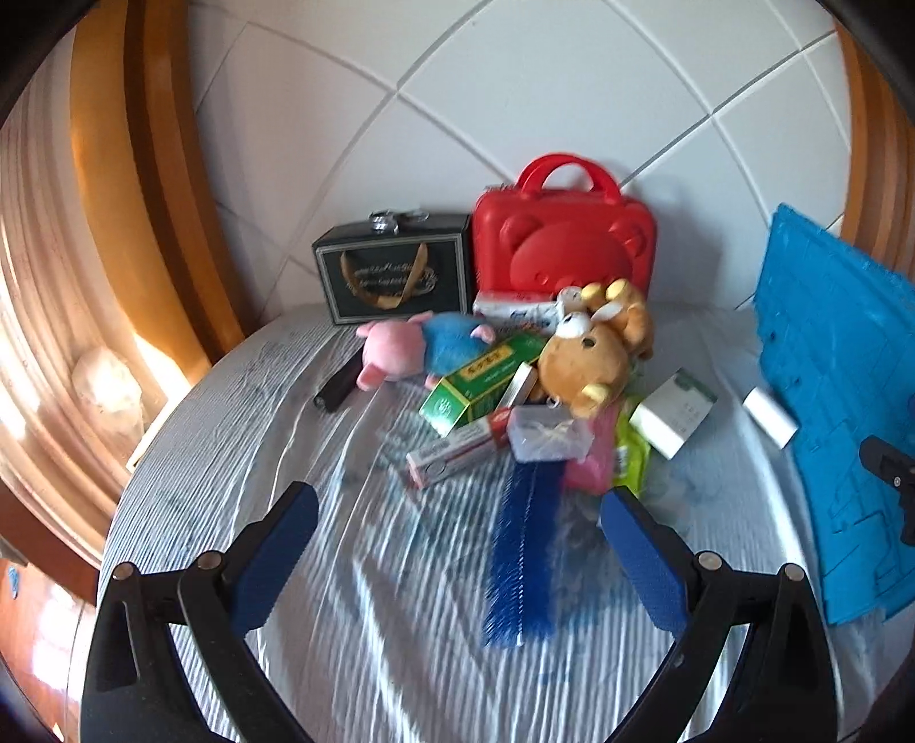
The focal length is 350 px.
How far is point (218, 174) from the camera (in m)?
0.575
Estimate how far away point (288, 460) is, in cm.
43.5
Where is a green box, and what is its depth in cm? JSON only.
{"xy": [468, 393], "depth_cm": 44.2}
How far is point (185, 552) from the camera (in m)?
0.324
